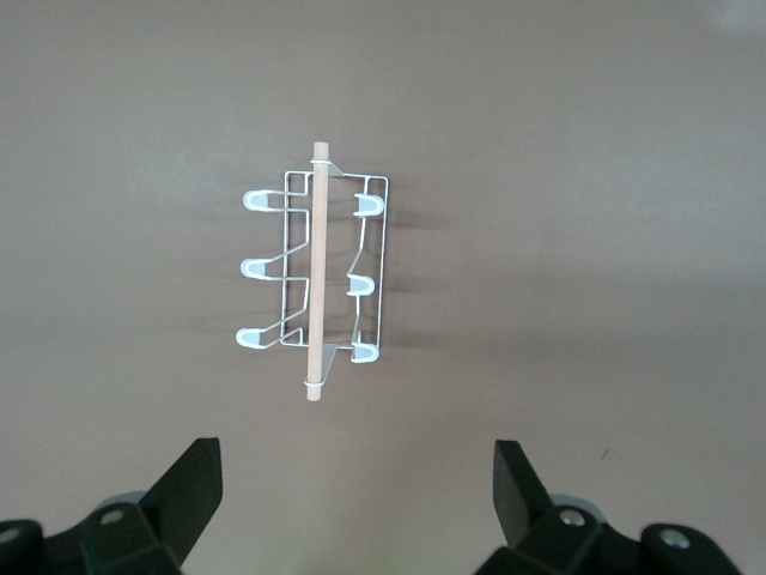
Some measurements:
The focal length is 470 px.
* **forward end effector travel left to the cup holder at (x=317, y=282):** 29 centimetres
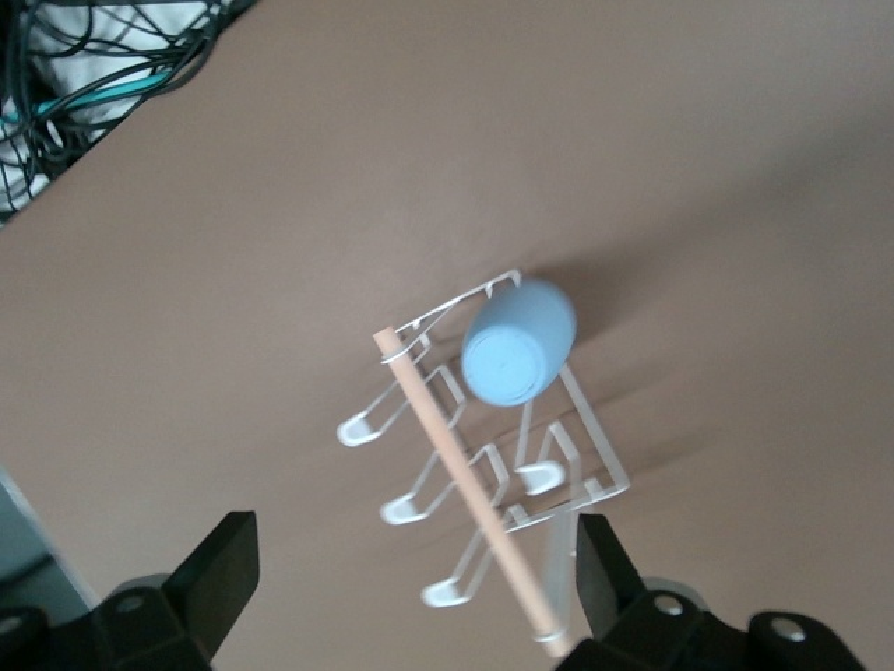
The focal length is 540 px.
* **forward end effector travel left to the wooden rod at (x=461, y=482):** 18 centimetres
